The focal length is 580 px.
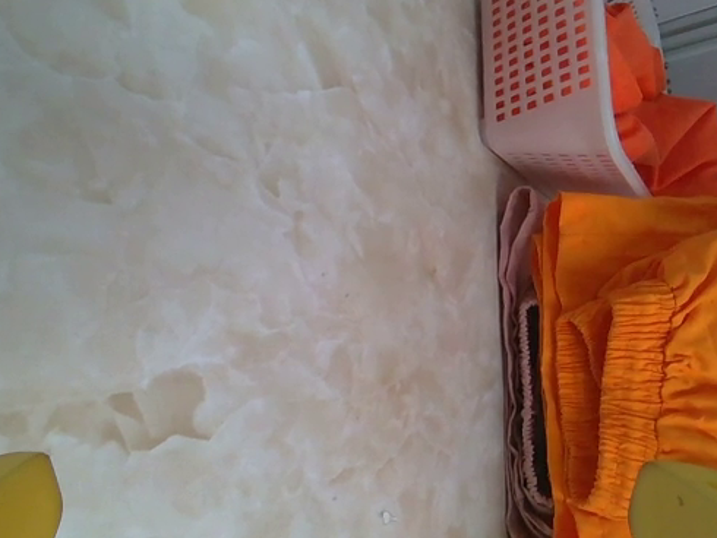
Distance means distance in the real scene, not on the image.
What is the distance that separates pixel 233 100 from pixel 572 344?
298 mm

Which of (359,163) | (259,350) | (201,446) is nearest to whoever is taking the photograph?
(201,446)

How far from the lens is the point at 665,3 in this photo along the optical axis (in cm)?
69.7

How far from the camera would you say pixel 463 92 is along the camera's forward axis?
0.454 meters

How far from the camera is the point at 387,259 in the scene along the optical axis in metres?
0.336

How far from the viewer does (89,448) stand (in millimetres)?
178

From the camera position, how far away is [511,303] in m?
0.472

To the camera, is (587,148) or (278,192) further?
(587,148)

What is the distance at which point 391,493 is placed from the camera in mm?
314

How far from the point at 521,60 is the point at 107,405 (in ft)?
1.281

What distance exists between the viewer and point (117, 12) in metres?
0.203

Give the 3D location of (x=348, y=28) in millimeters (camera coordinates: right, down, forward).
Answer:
(-5, -137, 328)

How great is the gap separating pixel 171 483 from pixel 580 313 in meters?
0.311

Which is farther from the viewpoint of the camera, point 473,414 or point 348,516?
point 473,414

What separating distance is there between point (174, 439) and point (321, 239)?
122 millimetres

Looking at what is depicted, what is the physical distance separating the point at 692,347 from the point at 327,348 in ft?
0.824

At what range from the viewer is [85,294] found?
18.2 centimetres

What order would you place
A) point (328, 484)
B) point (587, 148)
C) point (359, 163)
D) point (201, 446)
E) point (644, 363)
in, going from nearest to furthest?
point (201, 446) < point (328, 484) < point (359, 163) < point (644, 363) < point (587, 148)

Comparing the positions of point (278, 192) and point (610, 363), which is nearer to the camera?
point (278, 192)

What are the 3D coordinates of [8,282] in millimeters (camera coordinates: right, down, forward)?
(-102, 4, 163)

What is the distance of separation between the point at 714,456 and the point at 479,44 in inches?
14.18

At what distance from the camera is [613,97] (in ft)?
1.388

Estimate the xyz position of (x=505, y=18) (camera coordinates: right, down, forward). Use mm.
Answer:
(117, -200, 463)
